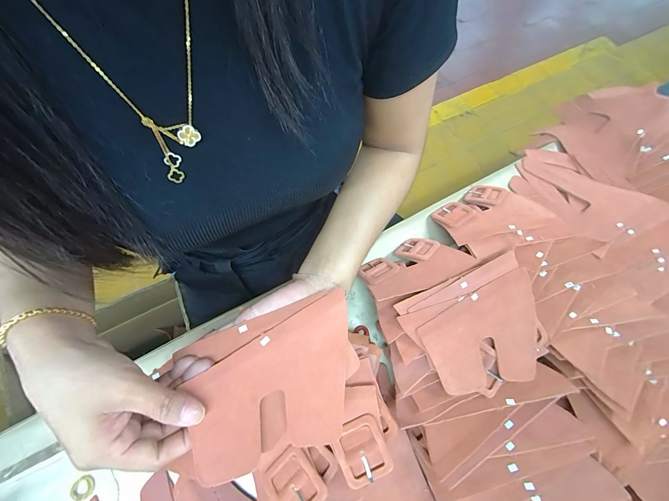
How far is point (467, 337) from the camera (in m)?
0.31
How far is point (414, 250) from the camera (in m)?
0.40
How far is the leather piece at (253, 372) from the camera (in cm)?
23.4
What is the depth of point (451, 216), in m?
0.42
